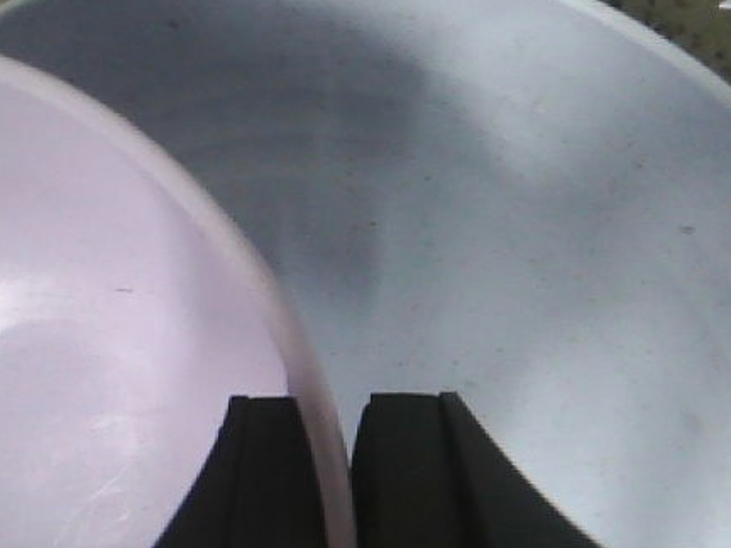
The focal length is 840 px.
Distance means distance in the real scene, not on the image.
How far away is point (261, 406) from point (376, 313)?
2.17 inches

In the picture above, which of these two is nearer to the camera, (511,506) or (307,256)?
(511,506)

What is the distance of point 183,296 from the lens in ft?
0.487

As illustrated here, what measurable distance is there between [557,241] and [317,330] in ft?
0.157

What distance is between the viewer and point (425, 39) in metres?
0.150

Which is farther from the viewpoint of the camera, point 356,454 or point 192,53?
point 192,53

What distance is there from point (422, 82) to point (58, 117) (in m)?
0.067

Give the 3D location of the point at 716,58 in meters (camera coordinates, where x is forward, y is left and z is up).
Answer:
(0.157, -0.065, 0.040)

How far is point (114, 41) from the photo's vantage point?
0.157m

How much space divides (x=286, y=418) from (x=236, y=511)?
0.015 meters

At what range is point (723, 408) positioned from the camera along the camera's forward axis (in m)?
0.152

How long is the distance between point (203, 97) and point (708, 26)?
0.310ft

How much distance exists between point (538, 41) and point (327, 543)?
9.5cm

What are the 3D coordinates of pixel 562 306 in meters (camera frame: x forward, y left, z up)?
(0.156, -0.036, -0.006)

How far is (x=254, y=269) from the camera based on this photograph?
104 millimetres

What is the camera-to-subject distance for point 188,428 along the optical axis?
0.158 meters

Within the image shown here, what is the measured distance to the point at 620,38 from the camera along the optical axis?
0.136 meters

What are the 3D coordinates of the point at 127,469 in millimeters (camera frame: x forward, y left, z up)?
(163, 46, -38)

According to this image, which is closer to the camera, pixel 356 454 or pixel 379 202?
pixel 356 454

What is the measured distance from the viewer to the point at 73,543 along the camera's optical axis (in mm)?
164

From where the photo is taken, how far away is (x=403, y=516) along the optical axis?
93 millimetres
